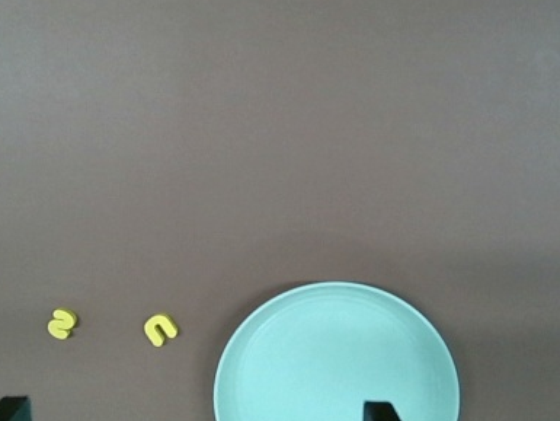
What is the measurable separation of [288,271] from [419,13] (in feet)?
0.757

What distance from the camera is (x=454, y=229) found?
47.0cm

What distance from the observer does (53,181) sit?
1.517 feet

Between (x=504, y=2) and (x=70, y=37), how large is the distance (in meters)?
0.346

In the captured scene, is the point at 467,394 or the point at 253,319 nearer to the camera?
the point at 253,319

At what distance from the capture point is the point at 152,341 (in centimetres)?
47.9

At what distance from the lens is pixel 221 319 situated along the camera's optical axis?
47.8cm

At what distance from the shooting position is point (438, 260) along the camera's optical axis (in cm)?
47.2

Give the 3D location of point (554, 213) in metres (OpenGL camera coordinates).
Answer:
(0.221, -0.002, -0.469)

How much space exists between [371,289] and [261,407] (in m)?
0.140

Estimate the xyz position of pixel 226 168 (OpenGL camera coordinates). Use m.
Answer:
(-0.045, 0.035, -0.462)

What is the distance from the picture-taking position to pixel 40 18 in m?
0.446

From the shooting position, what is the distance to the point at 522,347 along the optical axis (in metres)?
0.482

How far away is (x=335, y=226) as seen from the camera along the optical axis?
469mm

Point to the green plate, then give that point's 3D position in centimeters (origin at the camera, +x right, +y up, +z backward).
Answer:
(335, 395), at (4.6, -15.6, -48.1)

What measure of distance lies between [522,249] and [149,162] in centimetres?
31.4
